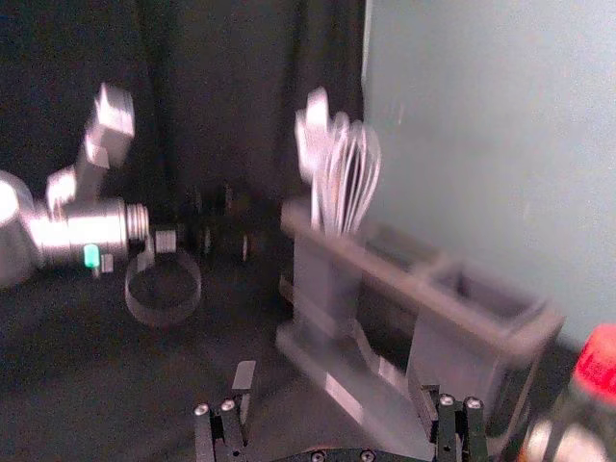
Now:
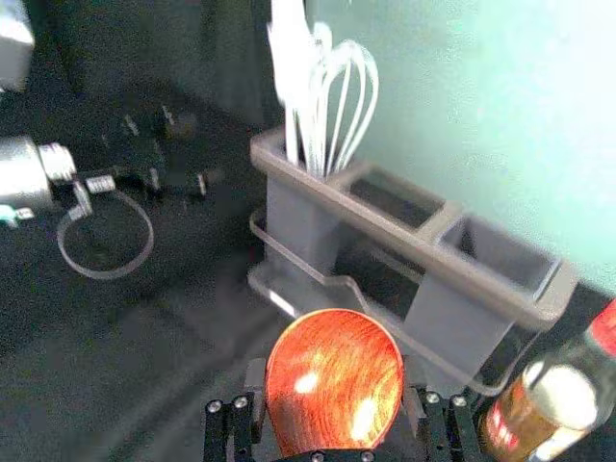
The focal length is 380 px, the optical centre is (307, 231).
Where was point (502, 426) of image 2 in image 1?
out of view
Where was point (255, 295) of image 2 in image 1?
[280, 353]
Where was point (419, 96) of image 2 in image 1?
[465, 199]
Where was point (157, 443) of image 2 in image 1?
out of view
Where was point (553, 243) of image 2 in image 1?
out of view
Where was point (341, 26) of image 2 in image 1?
[391, 141]
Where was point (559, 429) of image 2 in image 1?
out of view
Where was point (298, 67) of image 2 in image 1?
[315, 149]
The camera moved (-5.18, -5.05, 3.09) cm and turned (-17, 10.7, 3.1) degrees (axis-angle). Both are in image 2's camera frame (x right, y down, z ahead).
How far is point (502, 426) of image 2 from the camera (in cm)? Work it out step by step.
In image 1: out of view, so can't triangulate
Estimated depth ≈ 26.7 cm
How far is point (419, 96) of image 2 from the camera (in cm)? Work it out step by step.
In image 1: (465, 199)
Lens distortion: small
Corrected for the turn = (465, 199) rotated by (17, -10.7, -3.1) degrees = (390, 77)
Shift in x = 390 − 419 = -29 px
Pixels from centre = 390 − 307 = 83 px
Depth = (focal length × move right − pixels from centre × move ahead) / shift = (380 × (-5.18) − 83 × 3.09) / (-29) = (-1968.4 − 256.47) / (-29) = -2224.87 / (-29) = 76.7 cm
